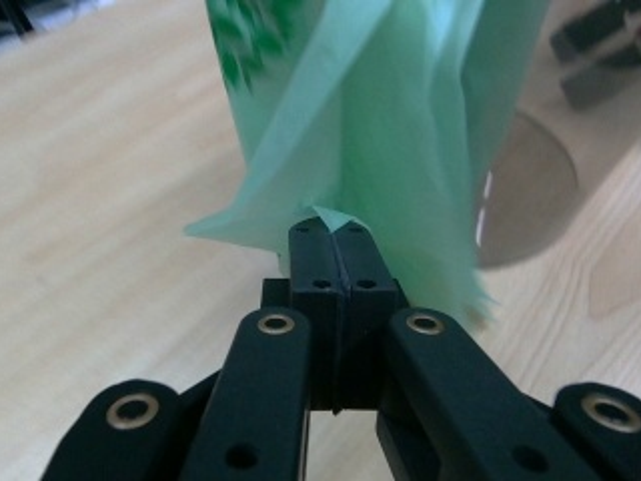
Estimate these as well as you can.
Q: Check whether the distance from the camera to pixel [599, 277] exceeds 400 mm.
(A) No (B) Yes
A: (A)
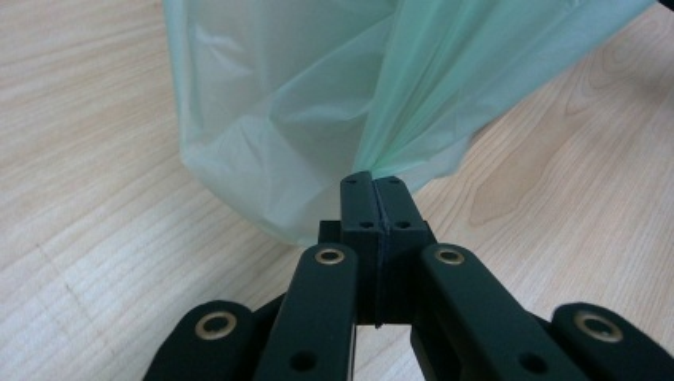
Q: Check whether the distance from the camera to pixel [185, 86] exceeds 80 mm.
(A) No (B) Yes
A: (B)
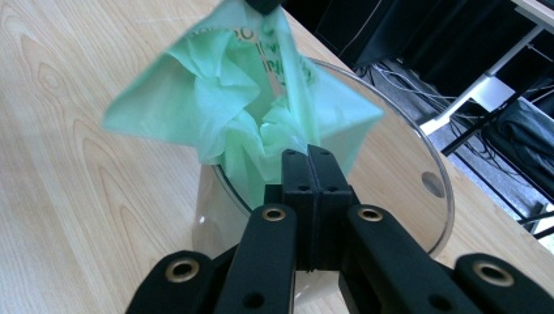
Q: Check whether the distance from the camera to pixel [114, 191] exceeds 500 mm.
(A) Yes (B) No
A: (B)
